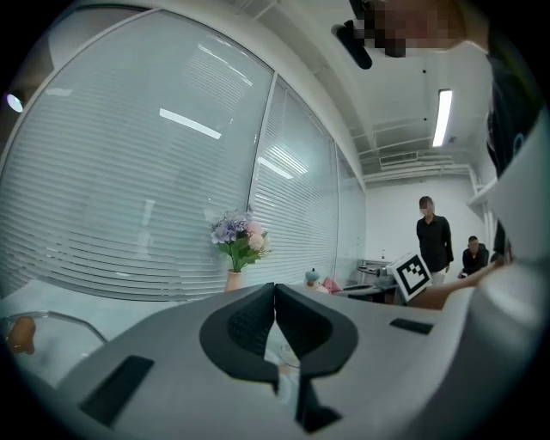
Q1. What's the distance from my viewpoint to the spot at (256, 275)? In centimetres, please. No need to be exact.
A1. 58 cm

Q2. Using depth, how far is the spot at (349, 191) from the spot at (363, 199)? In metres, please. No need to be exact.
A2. 1.24 m

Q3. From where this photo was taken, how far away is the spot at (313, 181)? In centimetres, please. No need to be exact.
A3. 99 cm

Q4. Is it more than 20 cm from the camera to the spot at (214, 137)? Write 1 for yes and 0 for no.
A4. 1

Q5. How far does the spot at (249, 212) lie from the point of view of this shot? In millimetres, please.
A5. 557 mm

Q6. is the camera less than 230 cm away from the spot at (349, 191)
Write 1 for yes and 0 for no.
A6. 1

